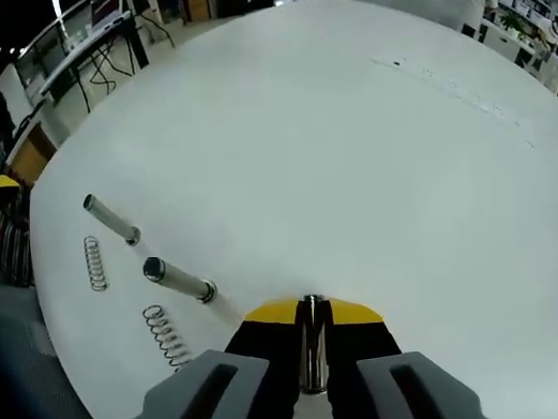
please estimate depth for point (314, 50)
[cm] 29.4 centimetres
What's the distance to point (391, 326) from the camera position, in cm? 11.2 centimetres
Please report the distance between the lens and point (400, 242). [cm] 13.6 centimetres
